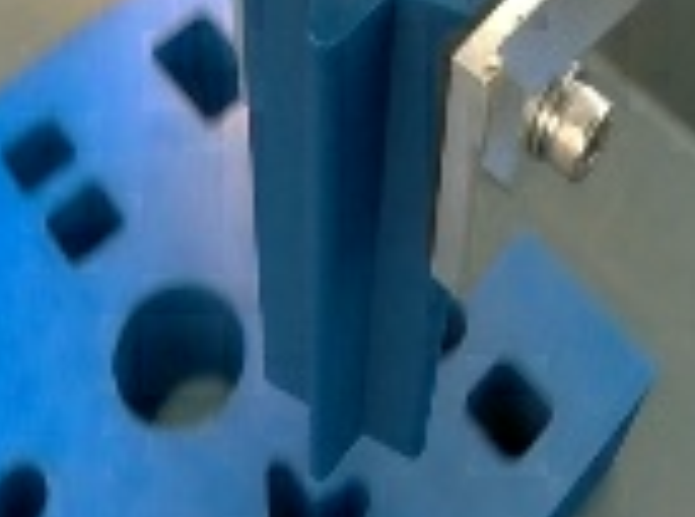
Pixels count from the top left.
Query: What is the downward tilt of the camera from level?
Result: 53 deg
